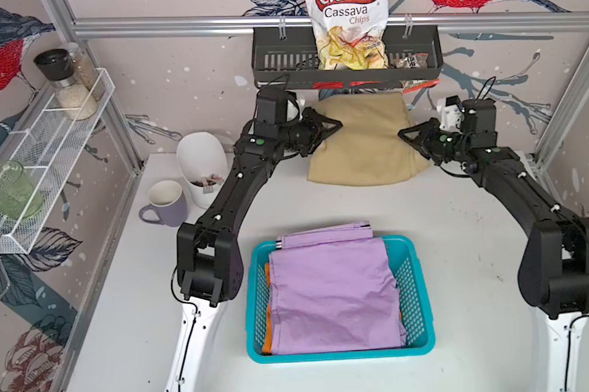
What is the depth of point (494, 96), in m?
1.158
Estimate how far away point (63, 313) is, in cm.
94.3
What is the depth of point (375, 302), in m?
0.874
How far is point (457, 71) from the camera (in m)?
1.091
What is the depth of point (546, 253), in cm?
58.1
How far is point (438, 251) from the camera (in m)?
1.038
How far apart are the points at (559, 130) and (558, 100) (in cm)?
9.1
